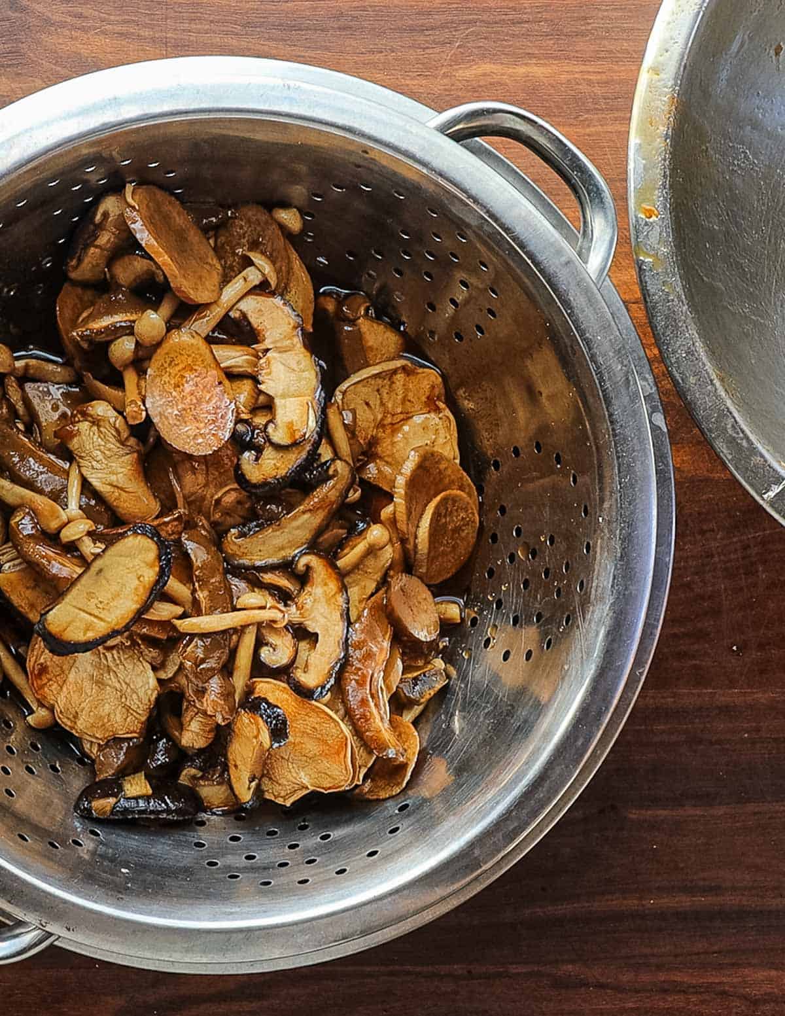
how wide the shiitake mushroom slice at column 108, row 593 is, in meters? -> Approx. 0.023 m.
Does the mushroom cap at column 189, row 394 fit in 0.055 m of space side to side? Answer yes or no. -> Yes.
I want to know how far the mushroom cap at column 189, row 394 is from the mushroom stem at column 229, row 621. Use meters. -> Approx. 0.077 m.
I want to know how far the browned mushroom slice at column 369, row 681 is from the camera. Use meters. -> Approx. 0.460 m.
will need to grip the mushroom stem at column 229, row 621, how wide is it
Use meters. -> Approx. 0.006 m.
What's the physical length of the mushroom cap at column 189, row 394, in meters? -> Approx. 0.042 m.
